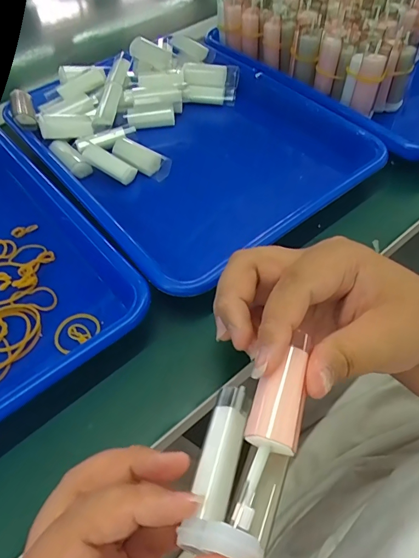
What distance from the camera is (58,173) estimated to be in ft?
1.146

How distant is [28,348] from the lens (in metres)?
0.278

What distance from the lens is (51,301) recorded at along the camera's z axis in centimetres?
29.9

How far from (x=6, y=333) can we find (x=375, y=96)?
1.283 ft

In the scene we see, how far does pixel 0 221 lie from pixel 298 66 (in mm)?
333

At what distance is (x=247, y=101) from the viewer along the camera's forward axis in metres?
0.437

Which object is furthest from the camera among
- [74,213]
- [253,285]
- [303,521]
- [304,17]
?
[304,17]

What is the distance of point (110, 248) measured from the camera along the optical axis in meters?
0.300

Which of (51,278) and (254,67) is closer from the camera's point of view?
(51,278)

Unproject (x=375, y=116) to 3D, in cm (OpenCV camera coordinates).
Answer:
(17.8, -17.4, 42.6)

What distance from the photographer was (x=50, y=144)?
15.12 inches

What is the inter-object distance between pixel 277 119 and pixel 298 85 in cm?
3.7

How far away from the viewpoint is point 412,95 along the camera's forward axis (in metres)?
0.554

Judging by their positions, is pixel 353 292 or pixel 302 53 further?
pixel 302 53

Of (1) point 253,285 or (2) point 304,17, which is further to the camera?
(2) point 304,17

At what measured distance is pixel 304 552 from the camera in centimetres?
31.7

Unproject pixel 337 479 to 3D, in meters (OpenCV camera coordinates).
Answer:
(0.122, 0.191, 0.378)

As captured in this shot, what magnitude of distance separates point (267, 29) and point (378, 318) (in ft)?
1.149

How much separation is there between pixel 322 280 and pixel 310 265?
1.1cm

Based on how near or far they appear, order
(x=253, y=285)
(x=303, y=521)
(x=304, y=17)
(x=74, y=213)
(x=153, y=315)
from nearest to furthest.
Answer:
(x=253, y=285) → (x=153, y=315) → (x=74, y=213) → (x=303, y=521) → (x=304, y=17)

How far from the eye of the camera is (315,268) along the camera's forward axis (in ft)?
0.665

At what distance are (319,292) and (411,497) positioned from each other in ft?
0.475

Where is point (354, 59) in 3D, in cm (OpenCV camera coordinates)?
(13.5, -20.5, 37.1)
